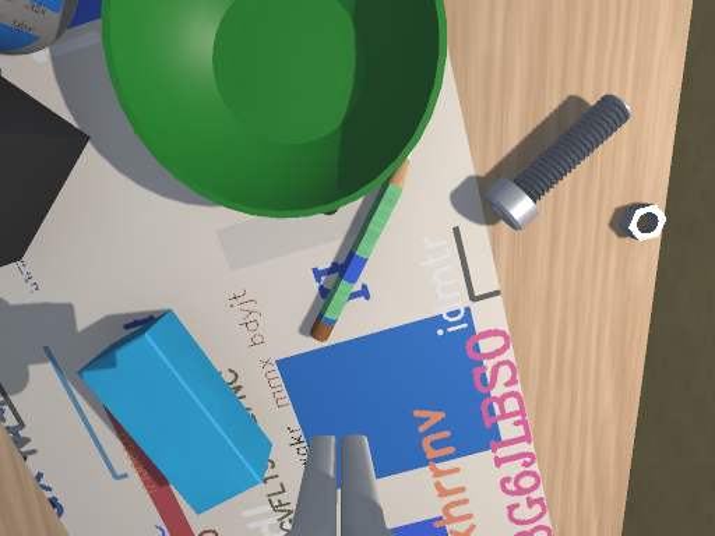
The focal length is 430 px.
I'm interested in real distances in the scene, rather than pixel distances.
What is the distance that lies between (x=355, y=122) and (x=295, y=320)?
10.6 centimetres

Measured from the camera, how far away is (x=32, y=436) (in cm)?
24.7

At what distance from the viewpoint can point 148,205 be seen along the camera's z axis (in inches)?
8.42

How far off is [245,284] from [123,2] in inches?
5.07

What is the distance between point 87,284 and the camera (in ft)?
0.735

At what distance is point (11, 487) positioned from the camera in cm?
25.7

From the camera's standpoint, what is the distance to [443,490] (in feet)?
0.863

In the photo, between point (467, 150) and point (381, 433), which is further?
point (381, 433)

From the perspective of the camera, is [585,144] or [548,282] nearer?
[585,144]

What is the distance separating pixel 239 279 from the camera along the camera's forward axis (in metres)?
0.225

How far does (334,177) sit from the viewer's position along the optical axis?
19.0cm

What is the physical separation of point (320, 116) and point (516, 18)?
0.099 m

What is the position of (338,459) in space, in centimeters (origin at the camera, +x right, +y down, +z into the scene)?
(-1.1, 11.4, 25.6)

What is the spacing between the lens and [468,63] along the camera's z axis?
7.86 inches

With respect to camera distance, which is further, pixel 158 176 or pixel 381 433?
pixel 381 433

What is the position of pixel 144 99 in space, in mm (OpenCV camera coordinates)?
(-85, -67, 173)

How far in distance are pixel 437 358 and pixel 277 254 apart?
0.104 meters

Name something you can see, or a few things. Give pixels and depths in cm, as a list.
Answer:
- nut (650, 225): 21.8 cm
- bolt (556, 162): 19.4 cm
- pencil (359, 253): 21.2 cm
- bowl (277, 94): 19.8 cm
- block (180, 412): 20.9 cm
